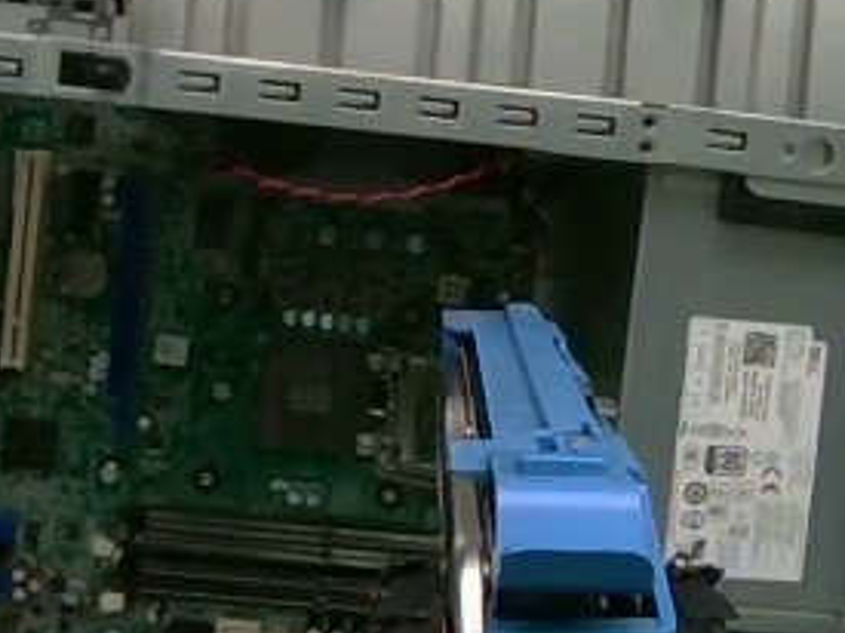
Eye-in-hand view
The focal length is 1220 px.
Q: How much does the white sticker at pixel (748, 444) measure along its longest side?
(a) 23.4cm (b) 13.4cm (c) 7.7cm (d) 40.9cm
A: c
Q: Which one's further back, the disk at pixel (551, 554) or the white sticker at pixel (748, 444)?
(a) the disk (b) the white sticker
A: b
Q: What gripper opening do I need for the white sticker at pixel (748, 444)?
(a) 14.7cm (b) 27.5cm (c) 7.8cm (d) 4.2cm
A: d
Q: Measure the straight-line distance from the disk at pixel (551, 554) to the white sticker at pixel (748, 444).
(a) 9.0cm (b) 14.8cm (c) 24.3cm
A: c
